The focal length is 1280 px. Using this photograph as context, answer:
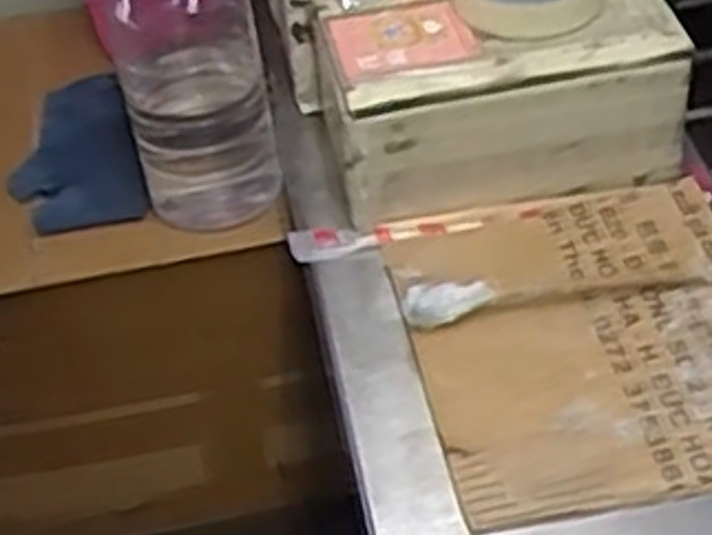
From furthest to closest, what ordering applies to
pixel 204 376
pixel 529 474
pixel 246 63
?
pixel 204 376, pixel 246 63, pixel 529 474

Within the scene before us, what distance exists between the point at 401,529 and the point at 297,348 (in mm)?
350

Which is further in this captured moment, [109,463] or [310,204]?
[109,463]

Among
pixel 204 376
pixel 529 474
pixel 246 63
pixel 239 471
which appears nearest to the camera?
pixel 529 474

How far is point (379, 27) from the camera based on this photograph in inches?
28.94

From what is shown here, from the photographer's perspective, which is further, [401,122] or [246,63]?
[246,63]

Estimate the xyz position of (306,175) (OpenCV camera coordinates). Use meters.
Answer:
(-0.033, -0.060, 0.841)

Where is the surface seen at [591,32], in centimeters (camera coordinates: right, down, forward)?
(13.0, -13.0, 70.3)

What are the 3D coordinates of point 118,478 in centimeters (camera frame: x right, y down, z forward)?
(-18.6, 16.5, 100.6)

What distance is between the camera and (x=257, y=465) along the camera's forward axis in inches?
40.37

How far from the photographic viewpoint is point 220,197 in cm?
88.3

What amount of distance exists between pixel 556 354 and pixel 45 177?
43.9cm

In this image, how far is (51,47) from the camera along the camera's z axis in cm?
104.7

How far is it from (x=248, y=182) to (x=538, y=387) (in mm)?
323

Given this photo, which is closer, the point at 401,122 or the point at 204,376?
the point at 401,122

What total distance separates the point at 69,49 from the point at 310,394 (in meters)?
0.336

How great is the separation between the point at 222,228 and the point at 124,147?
3.82 inches

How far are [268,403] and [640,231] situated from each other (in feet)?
1.196

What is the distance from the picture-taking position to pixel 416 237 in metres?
0.724

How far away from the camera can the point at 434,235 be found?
723mm

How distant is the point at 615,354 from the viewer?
640 mm

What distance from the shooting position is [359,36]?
731mm

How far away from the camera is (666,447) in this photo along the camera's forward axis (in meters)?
0.598
